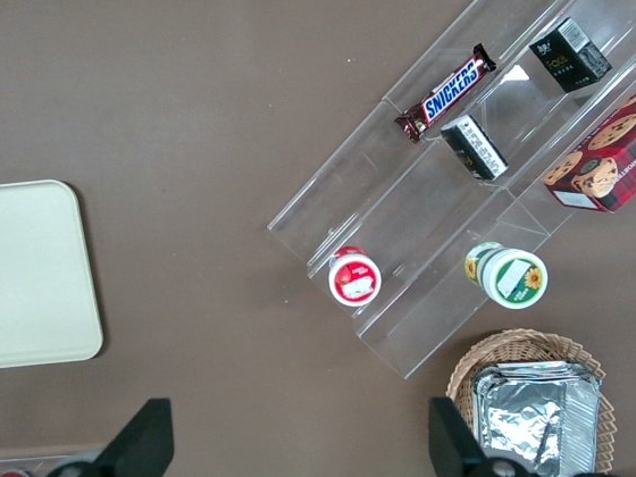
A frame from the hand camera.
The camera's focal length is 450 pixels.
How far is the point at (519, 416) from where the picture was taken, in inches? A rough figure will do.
Estimated at 24 in.
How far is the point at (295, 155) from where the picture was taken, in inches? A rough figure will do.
Estimated at 24 in.
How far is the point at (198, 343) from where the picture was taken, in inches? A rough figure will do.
Estimated at 26 in.
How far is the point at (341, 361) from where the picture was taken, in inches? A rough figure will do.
Estimated at 26 in.
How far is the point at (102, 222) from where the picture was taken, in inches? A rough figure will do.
Estimated at 25 in.
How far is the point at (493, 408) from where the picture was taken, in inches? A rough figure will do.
Estimated at 24 in.
